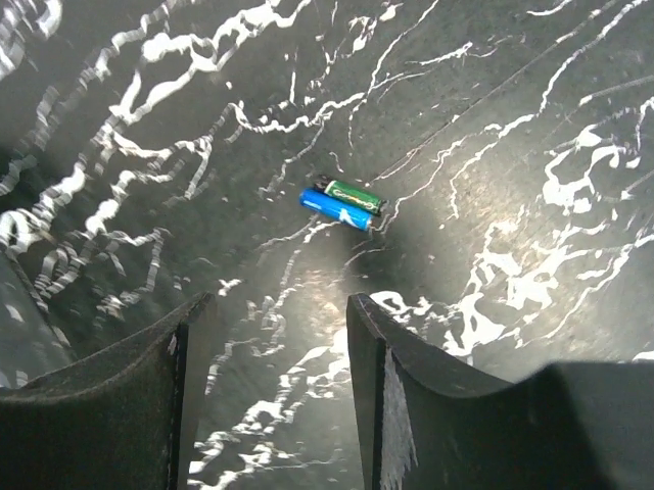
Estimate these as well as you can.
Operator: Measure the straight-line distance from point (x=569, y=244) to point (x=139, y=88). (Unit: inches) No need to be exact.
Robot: 11 in
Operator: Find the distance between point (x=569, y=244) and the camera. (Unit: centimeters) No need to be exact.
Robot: 24 cm
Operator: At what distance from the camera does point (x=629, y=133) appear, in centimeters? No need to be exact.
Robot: 23 cm
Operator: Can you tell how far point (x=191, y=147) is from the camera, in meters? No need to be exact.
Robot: 0.28 m
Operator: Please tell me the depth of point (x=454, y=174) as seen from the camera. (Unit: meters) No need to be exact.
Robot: 0.25 m
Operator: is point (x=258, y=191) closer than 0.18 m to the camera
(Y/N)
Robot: N
